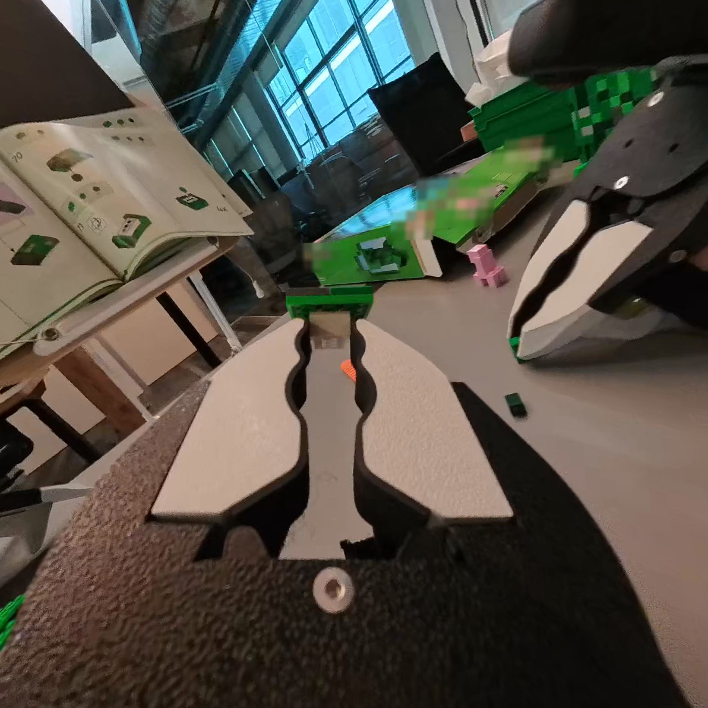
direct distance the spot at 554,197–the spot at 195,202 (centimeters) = 44.4
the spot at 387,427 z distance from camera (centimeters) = 8.2
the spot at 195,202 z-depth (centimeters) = 38.5
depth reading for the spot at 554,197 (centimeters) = 46.0
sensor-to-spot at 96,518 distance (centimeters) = 5.9
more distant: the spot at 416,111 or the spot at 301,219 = spot at 301,219
